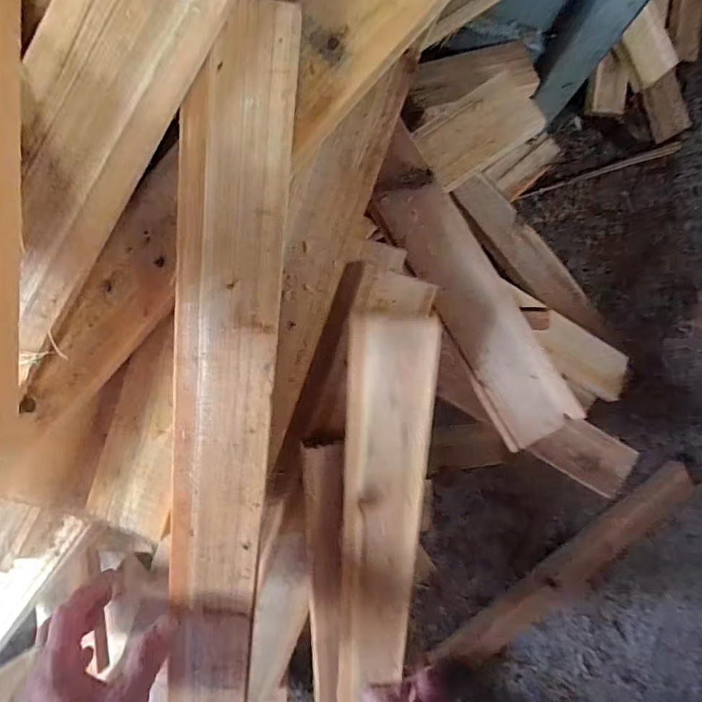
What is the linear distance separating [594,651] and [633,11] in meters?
0.760

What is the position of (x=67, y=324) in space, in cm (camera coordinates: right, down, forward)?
(-18.3, -1.7, 29.0)

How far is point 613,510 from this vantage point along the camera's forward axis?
2.059 feet

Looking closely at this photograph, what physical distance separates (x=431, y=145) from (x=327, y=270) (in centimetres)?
18.3

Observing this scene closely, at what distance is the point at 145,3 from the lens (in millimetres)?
216

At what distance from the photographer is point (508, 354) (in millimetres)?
352

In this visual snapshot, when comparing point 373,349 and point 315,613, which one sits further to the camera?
point 315,613

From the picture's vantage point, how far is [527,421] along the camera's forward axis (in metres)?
0.350

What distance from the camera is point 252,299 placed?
10.73 inches

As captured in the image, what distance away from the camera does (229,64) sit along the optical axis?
0.245 m

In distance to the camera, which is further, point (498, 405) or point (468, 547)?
point (468, 547)

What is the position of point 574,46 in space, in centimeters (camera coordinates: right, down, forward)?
(21.6, -29.5, 44.2)

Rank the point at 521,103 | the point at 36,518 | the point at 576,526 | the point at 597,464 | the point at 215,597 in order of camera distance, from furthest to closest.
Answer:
the point at 576,526, the point at 597,464, the point at 521,103, the point at 36,518, the point at 215,597

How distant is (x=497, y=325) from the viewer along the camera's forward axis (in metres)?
0.354

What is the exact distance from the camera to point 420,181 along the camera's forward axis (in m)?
0.378

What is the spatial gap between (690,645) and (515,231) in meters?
0.646

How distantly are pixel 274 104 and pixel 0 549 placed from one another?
1.238 feet

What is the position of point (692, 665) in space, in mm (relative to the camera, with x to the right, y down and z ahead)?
(490, 451, 626)

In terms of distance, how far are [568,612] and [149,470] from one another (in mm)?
616

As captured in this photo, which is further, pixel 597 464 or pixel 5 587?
pixel 597 464

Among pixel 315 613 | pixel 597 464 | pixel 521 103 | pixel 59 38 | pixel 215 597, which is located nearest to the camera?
pixel 59 38

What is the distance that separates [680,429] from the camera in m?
0.665

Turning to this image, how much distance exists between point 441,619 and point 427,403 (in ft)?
1.456
